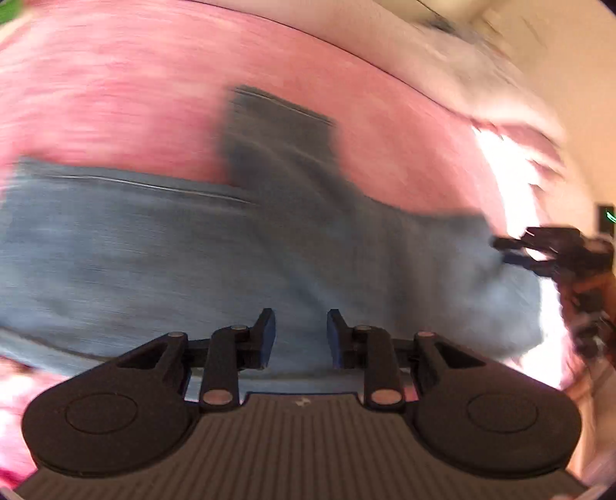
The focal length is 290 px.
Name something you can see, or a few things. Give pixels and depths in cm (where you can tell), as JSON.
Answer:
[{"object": "bright sunlit strip", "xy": [512, 185], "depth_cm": 68.0}, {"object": "pink bedspread", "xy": [116, 96], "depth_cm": 22.8}, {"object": "wall", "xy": [569, 96]}]

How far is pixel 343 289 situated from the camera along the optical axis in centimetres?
25.2

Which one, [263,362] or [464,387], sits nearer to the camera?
[464,387]

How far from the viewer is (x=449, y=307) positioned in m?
0.311

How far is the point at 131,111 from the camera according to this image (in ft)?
0.758

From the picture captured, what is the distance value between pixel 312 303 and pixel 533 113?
40.66 inches

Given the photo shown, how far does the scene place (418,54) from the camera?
1.868 feet

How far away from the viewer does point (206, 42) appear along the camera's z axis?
336 mm

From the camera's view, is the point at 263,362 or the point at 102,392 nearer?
the point at 102,392

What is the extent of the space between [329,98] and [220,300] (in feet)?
1.144

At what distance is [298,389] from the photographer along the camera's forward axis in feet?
0.649

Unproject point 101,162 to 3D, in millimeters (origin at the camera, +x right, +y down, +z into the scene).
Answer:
(-178, -76, 195)

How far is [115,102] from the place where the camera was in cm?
22.5

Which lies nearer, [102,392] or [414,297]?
[102,392]

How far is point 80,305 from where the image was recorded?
14.5cm

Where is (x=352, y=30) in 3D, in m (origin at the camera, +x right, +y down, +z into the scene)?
(0.101, -0.499, 0.509)

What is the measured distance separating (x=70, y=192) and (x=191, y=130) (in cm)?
13.4

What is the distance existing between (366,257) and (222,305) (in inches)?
5.78
